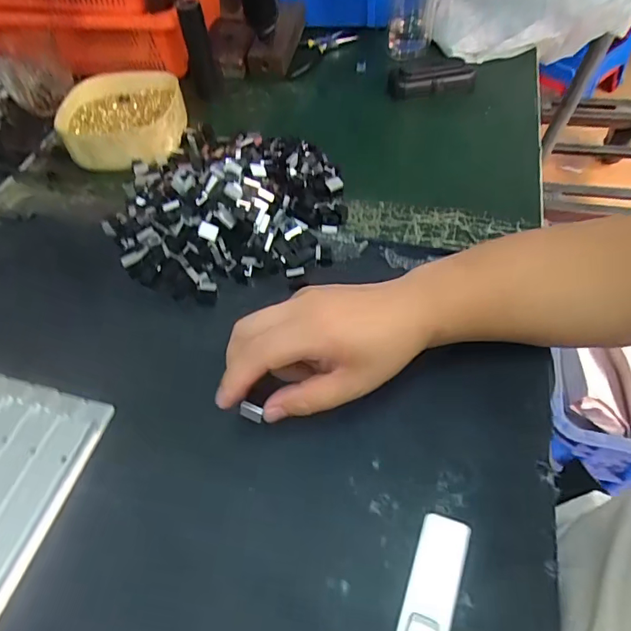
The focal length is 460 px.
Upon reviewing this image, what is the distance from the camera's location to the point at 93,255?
457mm

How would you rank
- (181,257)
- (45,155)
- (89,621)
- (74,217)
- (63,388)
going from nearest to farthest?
1. (89,621)
2. (63,388)
3. (181,257)
4. (74,217)
5. (45,155)

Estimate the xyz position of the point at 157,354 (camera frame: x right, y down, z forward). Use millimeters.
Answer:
(-133, 33, 388)

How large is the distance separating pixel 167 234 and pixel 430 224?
10.08 inches

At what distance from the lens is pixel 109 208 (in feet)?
1.65

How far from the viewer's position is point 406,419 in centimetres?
32.9

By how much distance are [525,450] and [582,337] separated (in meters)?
0.10

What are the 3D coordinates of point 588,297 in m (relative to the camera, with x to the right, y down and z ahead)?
(0.194, -0.013, 0.334)

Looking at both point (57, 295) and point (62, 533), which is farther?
point (57, 295)

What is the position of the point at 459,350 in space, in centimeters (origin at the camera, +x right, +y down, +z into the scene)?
(10.6, 2.6, 34.5)

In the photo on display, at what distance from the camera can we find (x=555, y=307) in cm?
33.5

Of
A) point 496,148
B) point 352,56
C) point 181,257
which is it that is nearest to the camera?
point 181,257

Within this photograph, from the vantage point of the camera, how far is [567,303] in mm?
335

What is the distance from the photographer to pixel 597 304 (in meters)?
0.34

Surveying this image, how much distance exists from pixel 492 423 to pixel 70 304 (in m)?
0.37

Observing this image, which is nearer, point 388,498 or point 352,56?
point 388,498

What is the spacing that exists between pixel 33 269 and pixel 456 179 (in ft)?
2.74

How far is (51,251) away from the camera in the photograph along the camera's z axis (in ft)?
1.54

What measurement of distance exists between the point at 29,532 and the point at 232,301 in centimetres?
22.2

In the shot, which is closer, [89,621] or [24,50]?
[89,621]

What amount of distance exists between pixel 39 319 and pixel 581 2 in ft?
2.54

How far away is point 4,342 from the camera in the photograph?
1.339 feet

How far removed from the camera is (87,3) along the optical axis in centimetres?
59.7
